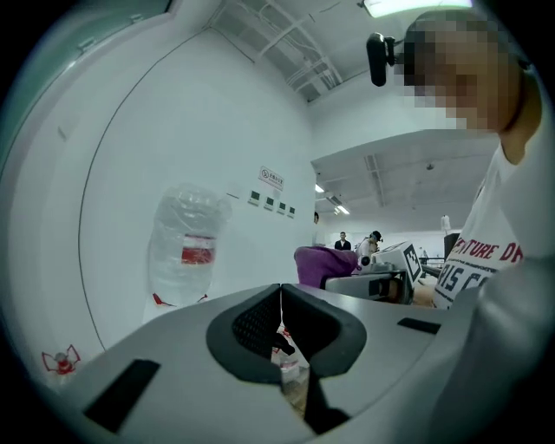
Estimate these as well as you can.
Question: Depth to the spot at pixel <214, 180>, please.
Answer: 679 millimeters.

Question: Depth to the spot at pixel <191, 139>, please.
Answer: 570 millimeters.

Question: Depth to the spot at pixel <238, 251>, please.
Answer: 768 millimeters.

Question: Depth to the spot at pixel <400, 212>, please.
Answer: 4448 millimeters.

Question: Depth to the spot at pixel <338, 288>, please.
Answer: 132 millimeters.

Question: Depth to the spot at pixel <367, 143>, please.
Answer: 997 millimeters.

